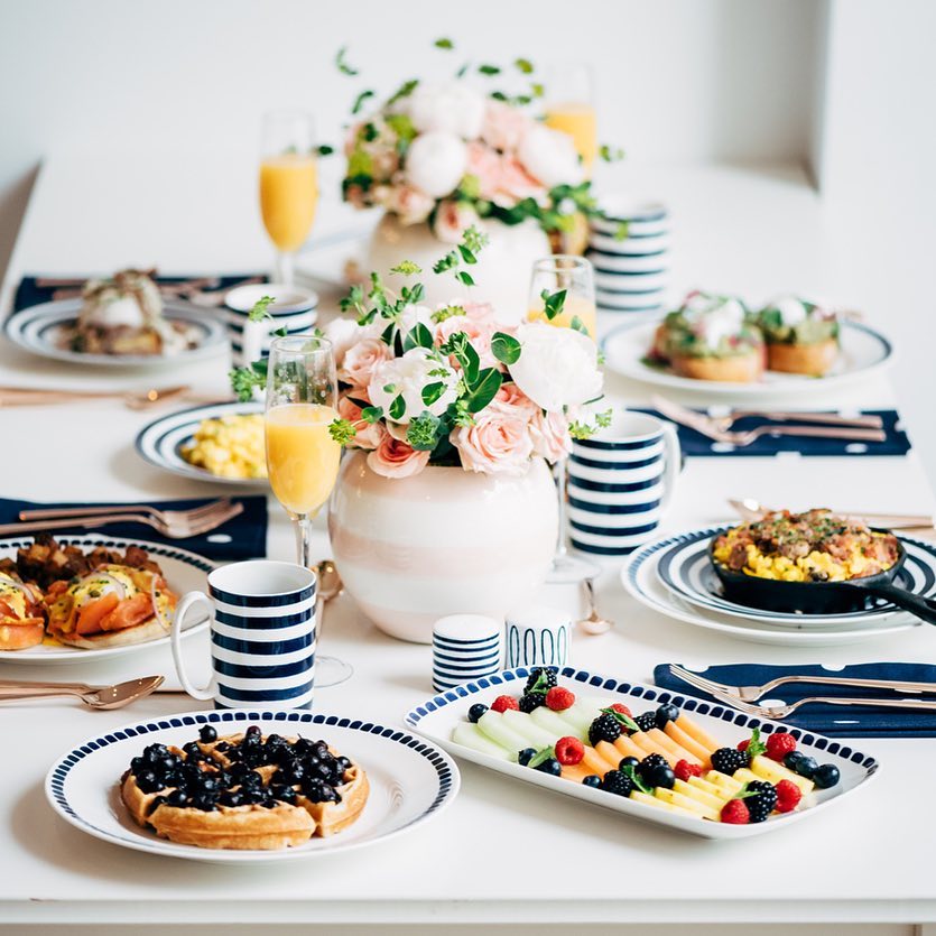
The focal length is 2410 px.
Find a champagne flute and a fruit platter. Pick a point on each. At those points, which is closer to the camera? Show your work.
Champagne flute: pixel (302, 446), depth ≈ 170.4 cm
Fruit platter: pixel (641, 751), depth ≈ 153.0 cm
Comparison: 153.0 < 170.4
Answer: fruit platter
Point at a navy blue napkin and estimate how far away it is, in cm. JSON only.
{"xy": [794, 443], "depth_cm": 219.0}
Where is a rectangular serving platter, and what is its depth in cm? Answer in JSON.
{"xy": [640, 700], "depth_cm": 162.0}
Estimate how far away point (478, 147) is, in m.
2.402
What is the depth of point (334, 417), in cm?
171.2
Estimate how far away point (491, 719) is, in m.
1.573
